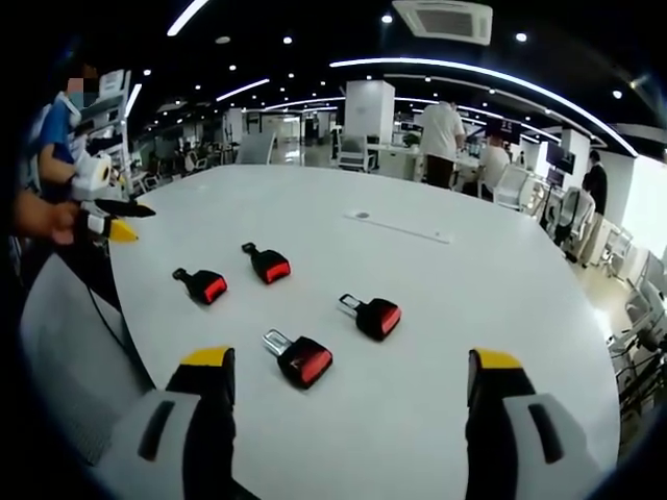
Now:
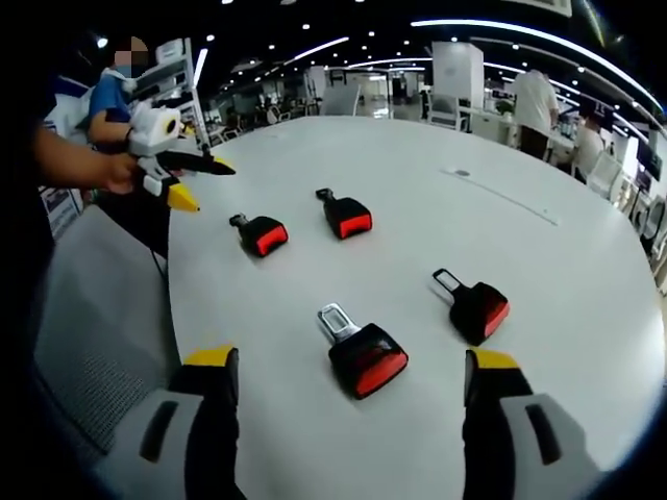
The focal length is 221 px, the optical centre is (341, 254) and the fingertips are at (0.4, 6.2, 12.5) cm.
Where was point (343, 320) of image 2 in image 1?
[281, 338]
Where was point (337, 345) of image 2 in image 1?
[281, 354]
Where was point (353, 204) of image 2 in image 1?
[274, 255]
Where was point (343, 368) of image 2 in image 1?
[288, 366]
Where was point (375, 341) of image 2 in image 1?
[306, 345]
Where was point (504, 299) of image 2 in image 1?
[395, 306]
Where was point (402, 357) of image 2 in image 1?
[326, 353]
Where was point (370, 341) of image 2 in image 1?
[302, 345]
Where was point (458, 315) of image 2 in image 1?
[362, 323]
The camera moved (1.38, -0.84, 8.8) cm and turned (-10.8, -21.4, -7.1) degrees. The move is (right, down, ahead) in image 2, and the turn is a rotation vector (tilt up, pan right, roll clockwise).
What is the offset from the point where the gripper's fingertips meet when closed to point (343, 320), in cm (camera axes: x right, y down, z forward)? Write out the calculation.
In image 1: (281, 338)
Lens distortion: too large to triangulate
Depth by eye ≈ 20.1 cm
Right of the camera ≈ 0.2 cm
Down from the camera ≈ 6.2 cm
From the fingertips = (right, down, depth) - fingertips = (0.2, 6.2, 20.1) - (0.4, 6.2, 12.5) = (-0.2, 0.0, 7.6) cm
Would closing now pinch that exact spot? no
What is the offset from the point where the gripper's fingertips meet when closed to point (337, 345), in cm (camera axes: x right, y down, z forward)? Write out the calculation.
In image 1: (281, 354)
Lens distortion: too large to triangulate
Depth by eye ≈ 16.0 cm
Right of the camera ≈ -0.4 cm
Down from the camera ≈ 7.0 cm
From the fingertips = (right, down, depth) - fingertips = (-0.4, 7.0, 16.0) - (0.4, 6.2, 12.5) = (-0.8, 0.8, 3.5) cm
Would closing now pinch that exact spot? no
